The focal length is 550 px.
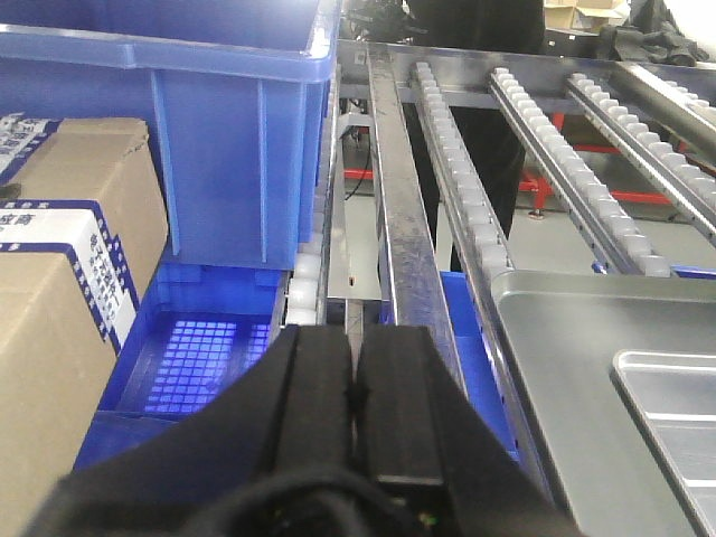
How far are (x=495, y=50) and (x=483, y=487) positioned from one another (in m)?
1.054

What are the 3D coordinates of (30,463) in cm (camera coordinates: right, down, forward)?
(-13.4, 9.4, 23.6)

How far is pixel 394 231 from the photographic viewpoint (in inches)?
18.81

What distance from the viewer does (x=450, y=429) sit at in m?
0.084

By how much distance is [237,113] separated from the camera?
0.348 metres

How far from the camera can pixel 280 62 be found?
0.324 m

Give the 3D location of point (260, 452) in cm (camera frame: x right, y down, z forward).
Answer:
(-1.1, 2.7, 7.3)

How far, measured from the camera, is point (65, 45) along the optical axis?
0.303 metres

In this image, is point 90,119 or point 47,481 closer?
point 47,481

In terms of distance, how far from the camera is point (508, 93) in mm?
874

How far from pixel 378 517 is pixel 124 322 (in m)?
0.306

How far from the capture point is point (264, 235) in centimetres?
40.8

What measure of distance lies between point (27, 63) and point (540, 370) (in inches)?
14.40

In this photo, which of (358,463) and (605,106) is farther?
(605,106)

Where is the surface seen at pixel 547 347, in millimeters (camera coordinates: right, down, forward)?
(137, 70, 376)

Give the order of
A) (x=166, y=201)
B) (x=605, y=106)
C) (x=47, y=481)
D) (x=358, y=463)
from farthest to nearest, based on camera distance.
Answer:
(x=605, y=106) > (x=166, y=201) > (x=47, y=481) > (x=358, y=463)

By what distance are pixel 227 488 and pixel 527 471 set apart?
0.295 metres

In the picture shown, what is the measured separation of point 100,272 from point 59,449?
89 millimetres

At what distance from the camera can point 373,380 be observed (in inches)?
3.74

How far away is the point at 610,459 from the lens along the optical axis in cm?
30.1

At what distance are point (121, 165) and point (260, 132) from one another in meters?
0.086

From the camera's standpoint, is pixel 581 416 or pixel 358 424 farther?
pixel 581 416

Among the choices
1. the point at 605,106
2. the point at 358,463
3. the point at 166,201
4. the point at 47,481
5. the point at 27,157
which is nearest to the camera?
the point at 358,463
